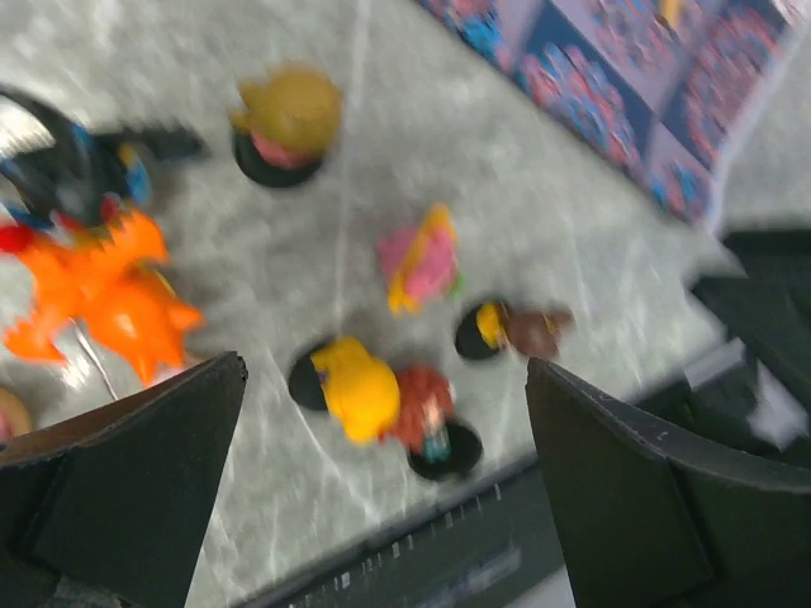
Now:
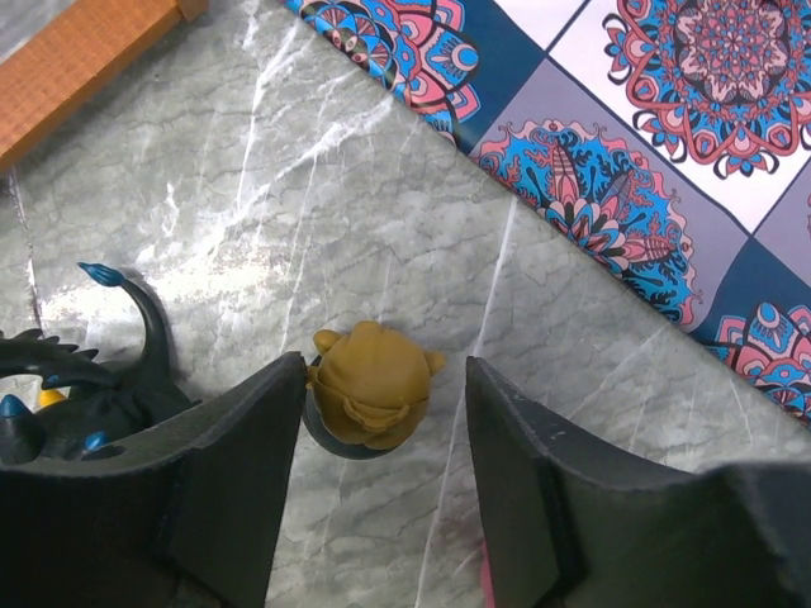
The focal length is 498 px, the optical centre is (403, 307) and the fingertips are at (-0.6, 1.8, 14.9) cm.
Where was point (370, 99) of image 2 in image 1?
out of view
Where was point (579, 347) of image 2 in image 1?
[427, 87]
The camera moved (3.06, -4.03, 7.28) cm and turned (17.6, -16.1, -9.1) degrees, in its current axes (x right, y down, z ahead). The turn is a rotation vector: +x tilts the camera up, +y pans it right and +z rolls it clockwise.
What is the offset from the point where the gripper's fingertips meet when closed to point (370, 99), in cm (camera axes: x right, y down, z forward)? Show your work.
In image 1: out of view, so can't triangulate
Estimated depth ≈ 19.2 cm
Right of the camera = (x - centre x) × depth / focal length = (370 - 403) × 19.2 / 498 = -1.3 cm
Down from the camera = (y - centre y) × depth / focal length = (99 - 307) × 19.2 / 498 = -8.0 cm
Offset = (right, down, depth) - fingertips = (-1.3, -8.0, 19.2) - (-0.6, 1.8, 14.9) = (-0.7, -9.8, 4.3) cm
Would the fingertips close on that exact spot? no
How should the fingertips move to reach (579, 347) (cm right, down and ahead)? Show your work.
In image 1: (427, 87)
Lens distortion: small
Corrected for the turn = (427, 87) rotated by (-17.6, 16.1, 9.1) degrees = (588, 262)
Disparity in y = 262 - 347 = -85 px
Pixels from centre = 262 - 307 = -45 px
Depth = (focal length × move down - pixels from centre × move ahead) / disparity = (498 × (-4.03) - (-45) × 7.28) / (-85) = (-2006.94 - (-327.6)) / (-85) = -1679.34 / (-85) = 19.8 cm
Right of the camera = (x - centre x) × depth / focal length = (579 - 403) × 19.8 / 498 = 7.0 cm
Down from the camera = (y - centre y) × depth / focal length = (347 - 307) × 19.8 / 498 = 1.6 cm
Offset = (right, down, depth) - fingertips = (7.0, 1.6, 19.8) - (-0.6, 1.8, 14.9) = (7.6, -0.2, 4.9) cm
Would the fingertips close on that exact spot? no
